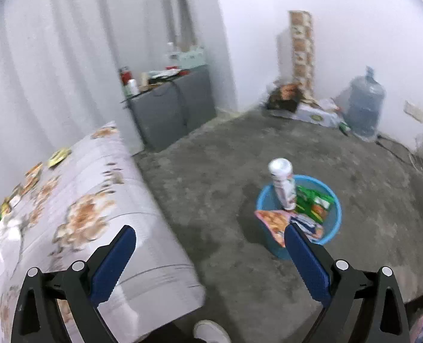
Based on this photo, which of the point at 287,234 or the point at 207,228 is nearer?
the point at 287,234

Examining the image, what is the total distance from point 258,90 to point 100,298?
1.62m

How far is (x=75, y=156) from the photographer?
0.44 metres

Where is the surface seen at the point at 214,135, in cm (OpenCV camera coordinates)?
(1.7, -24.1, 122.5)

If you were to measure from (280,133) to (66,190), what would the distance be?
3.785 ft

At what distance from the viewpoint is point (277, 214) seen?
1.615ft

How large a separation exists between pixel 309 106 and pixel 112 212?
53.91 inches

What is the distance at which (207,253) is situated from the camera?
25.60 inches

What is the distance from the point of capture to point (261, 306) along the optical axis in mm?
466

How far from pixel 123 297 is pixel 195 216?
63.6 cm

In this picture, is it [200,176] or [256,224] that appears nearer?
[256,224]

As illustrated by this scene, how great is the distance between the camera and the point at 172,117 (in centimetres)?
115.7

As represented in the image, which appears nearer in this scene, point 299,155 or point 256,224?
point 256,224

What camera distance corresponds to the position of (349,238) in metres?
0.55

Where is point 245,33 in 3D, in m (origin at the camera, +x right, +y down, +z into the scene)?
(0.255, -1.030, 1.061)

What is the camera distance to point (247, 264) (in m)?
0.59

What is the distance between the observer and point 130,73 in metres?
1.05
